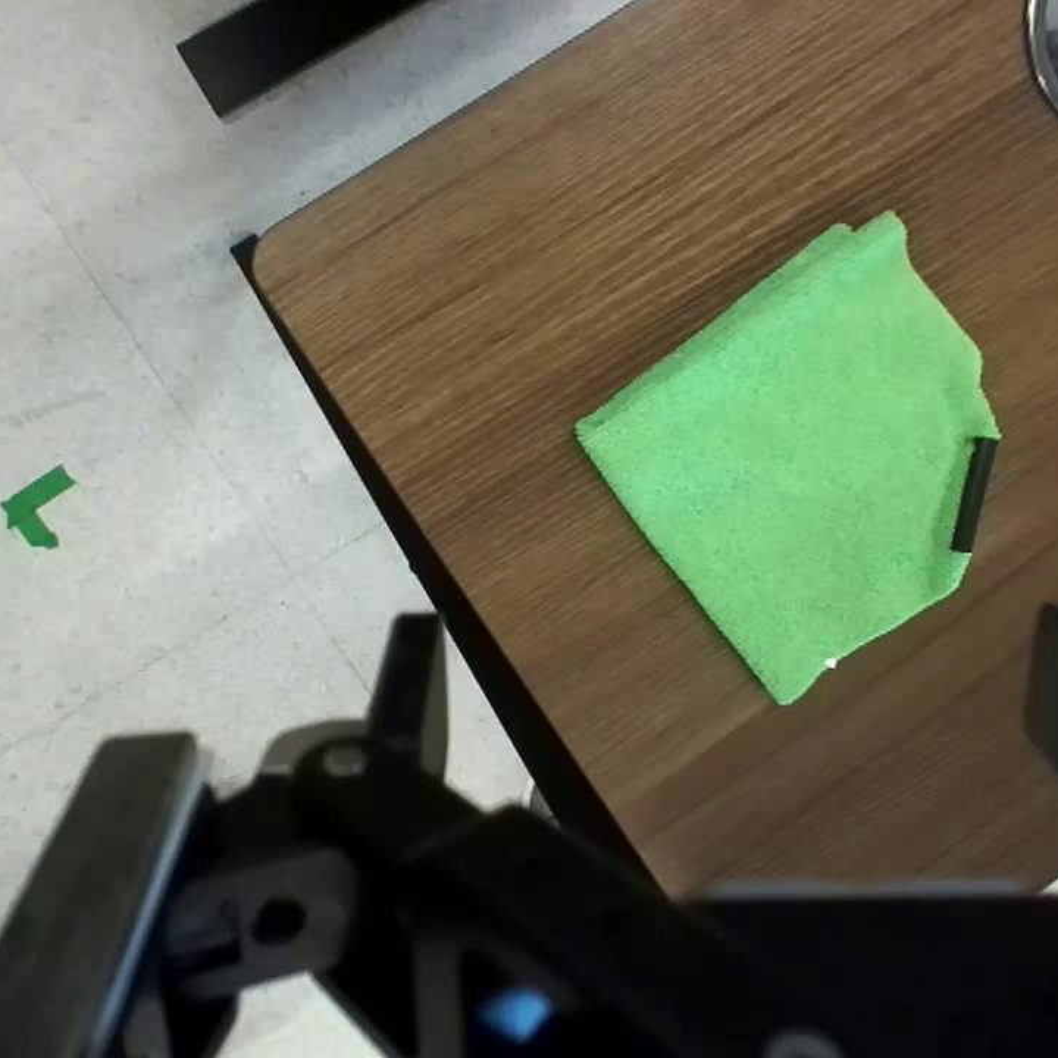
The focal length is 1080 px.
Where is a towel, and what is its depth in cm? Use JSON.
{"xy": [779, 450], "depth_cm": 45.3}
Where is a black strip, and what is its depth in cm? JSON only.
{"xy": [257, 41], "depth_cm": 102.3}
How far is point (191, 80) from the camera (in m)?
1.034
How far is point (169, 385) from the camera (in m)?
1.081
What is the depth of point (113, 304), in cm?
105.8
